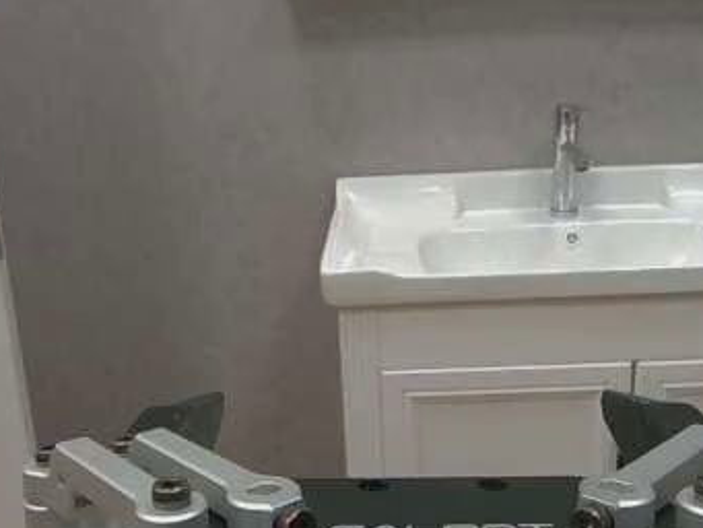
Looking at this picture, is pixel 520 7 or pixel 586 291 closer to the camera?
pixel 586 291

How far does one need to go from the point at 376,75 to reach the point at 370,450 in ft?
2.149

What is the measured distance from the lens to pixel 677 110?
1.407 metres

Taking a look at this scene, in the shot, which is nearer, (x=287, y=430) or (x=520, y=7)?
(x=520, y=7)

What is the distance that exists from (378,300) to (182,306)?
62.6 cm

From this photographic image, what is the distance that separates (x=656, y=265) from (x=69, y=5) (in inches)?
43.10

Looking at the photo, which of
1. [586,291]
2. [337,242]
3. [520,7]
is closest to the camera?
[586,291]

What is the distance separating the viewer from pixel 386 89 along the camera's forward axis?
4.638 ft

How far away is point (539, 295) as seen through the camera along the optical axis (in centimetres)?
101.8

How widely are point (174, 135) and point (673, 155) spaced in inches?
35.31

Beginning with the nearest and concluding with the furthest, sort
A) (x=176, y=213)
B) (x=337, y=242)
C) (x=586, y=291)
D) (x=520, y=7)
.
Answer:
(x=586, y=291), (x=337, y=242), (x=520, y=7), (x=176, y=213)

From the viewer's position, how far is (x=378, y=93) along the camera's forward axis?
1.416 metres

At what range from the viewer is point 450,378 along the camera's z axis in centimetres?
106.9

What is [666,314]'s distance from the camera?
3.371 feet

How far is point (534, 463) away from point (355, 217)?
519mm

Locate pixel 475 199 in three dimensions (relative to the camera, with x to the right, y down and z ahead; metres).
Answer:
(0.221, -0.117, 1.436)

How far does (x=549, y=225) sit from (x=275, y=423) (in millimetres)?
667

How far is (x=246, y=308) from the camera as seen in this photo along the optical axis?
1547 millimetres

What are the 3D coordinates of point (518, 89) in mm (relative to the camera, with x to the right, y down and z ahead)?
(294, -308, 1406)

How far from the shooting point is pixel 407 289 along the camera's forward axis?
3.364ft

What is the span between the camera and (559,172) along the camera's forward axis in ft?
4.482

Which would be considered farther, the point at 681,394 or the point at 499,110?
the point at 499,110

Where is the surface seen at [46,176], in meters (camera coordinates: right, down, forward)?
(-0.556, -0.161, 1.482)
